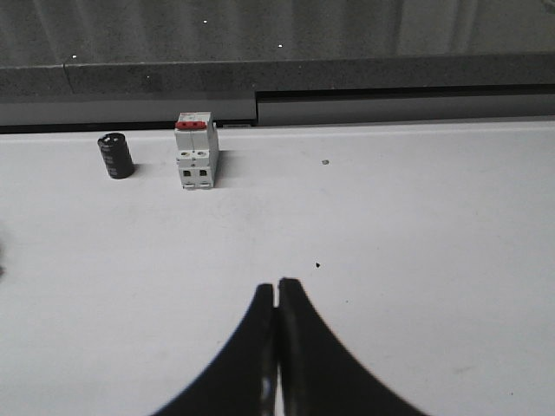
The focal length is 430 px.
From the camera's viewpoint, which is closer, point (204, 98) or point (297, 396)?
point (297, 396)

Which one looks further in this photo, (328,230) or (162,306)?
(328,230)

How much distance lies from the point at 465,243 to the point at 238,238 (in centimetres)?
21.4

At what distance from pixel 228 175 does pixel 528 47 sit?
0.397m

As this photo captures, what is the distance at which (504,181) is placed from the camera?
475 mm

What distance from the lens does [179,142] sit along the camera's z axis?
462 millimetres

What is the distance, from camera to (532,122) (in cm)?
57.2

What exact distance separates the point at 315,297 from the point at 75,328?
19.5 centimetres

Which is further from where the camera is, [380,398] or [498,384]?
[498,384]

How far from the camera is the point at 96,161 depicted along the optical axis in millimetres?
531

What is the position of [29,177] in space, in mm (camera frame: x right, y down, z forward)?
(-290, -25, 509)

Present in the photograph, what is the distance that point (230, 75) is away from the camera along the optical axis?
1.732 ft

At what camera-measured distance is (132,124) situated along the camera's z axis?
58.6 cm

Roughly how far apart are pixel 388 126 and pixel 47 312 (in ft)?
1.466

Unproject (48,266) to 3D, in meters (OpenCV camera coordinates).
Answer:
(-0.209, 0.063, 0.397)

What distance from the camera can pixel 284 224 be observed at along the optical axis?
1.414 feet

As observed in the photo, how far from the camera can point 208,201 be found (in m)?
0.465

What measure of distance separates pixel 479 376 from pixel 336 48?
1.321ft

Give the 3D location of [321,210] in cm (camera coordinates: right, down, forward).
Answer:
(4.9, 1.3, 44.7)

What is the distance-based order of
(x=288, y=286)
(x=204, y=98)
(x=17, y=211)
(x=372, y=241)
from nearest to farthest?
(x=288, y=286), (x=372, y=241), (x=17, y=211), (x=204, y=98)

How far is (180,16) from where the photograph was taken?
665 millimetres

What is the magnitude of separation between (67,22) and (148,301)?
503mm

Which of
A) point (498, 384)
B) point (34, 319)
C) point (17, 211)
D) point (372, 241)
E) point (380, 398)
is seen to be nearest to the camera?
point (380, 398)
